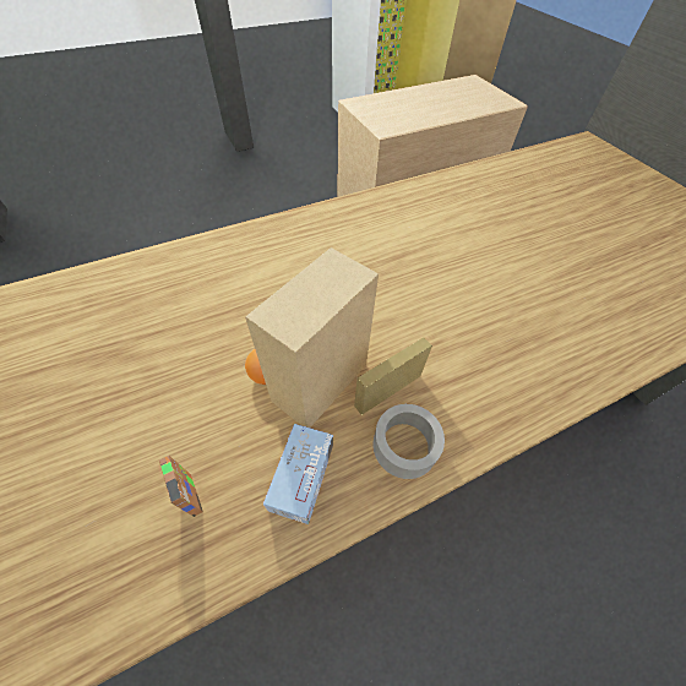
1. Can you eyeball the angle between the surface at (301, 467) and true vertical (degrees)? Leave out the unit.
90
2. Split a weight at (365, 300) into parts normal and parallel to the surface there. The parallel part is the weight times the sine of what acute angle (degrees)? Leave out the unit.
90
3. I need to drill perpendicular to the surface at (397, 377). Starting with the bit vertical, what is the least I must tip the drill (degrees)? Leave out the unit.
90
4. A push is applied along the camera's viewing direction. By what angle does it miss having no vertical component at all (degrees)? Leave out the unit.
55
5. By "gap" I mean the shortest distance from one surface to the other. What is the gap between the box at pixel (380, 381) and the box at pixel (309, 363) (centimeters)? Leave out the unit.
3.4
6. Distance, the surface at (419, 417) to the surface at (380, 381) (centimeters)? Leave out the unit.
8.9
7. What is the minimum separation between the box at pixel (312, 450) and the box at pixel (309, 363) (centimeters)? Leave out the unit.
1.3
